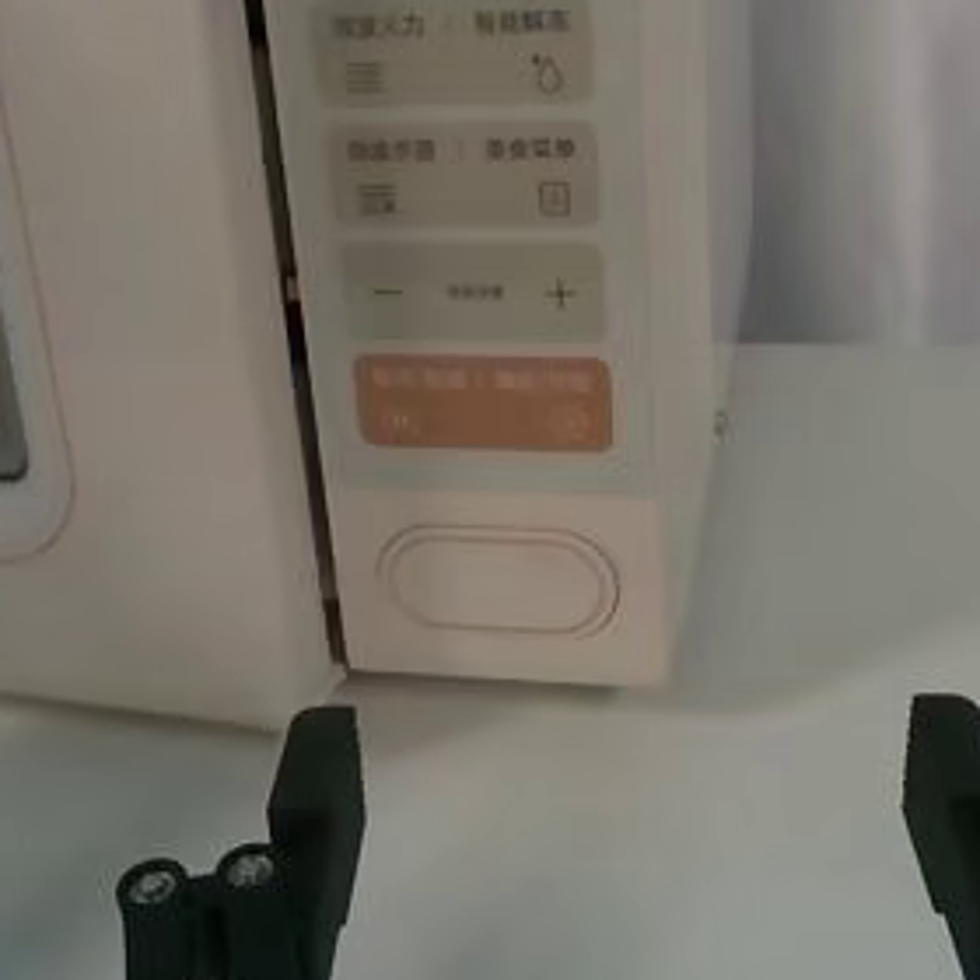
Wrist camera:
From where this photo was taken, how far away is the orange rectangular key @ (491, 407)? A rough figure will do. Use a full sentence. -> By my estimate, the orange rectangular key @ (491, 407) is 308 millimeters from the camera.
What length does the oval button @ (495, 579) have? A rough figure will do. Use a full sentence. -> The overall length of the oval button @ (495, 579) works out to 57 millimeters.
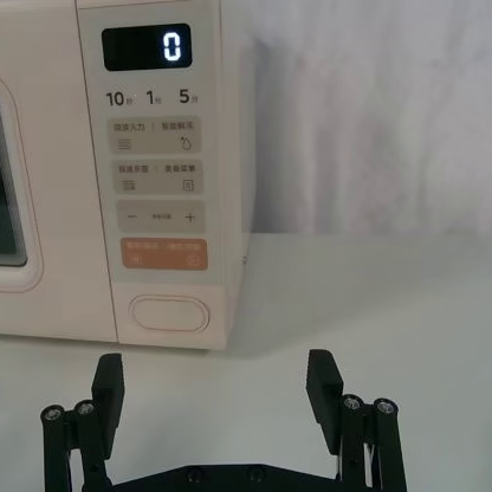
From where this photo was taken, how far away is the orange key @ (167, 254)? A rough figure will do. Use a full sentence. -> By my estimate, the orange key @ (167, 254) is 308 millimeters from the camera.
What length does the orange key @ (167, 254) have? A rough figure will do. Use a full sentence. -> The overall length of the orange key @ (167, 254) works out to 57 millimeters.
